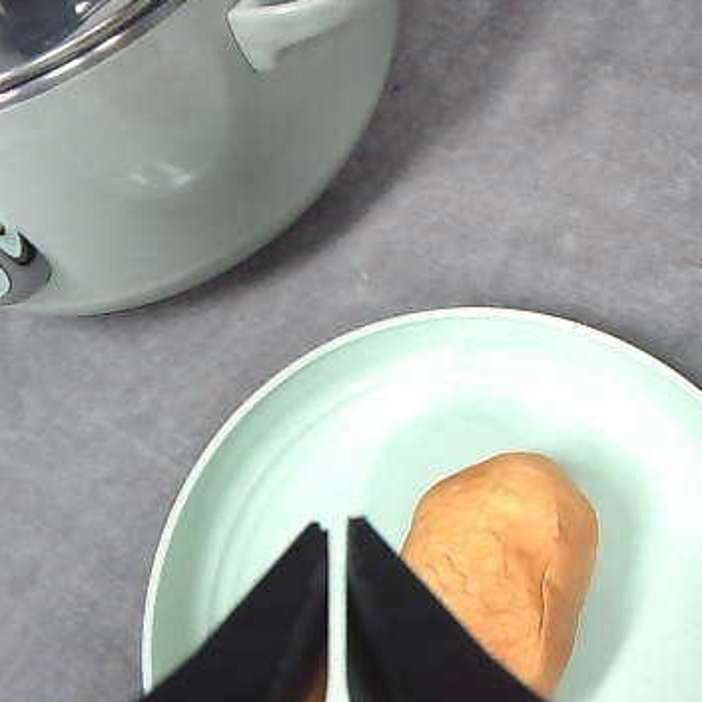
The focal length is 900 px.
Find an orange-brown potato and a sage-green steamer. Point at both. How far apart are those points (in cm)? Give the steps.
Orange-brown potato: at (509, 559), depth: about 23.9 cm
Sage-green steamer: at (178, 158), depth: about 28.3 cm
Gap in the image plane: about 14.9 cm
Depth gap = 28.3 - 23.9 = 4.4 cm
Distance = sqrt(gap in the image plane^2 + depth gap^2) = sqrt(14.9^2 + 4.4^2) = 15.5 cm
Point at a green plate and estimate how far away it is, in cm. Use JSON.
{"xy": [278, 457], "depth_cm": 31.6}
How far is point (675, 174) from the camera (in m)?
0.339
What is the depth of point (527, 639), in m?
0.229
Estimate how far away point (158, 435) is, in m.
0.344
